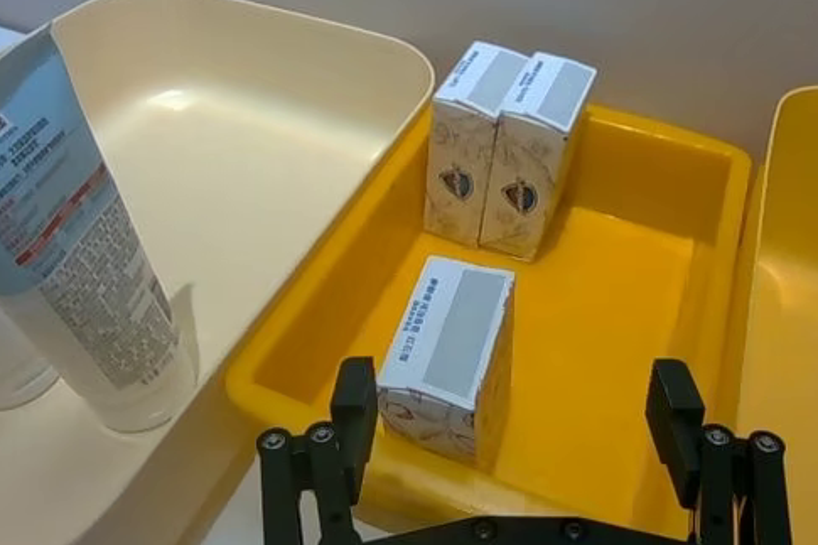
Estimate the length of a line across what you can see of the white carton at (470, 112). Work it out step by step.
Actual size ≈ 11.1 cm
Opposite edges: (438, 233), (489, 44)
Size in the image = √((489 - 438)² + (233 - 44)²) = 196 px
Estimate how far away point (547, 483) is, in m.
0.304
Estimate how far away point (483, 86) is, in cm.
33.6
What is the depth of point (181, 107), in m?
0.482
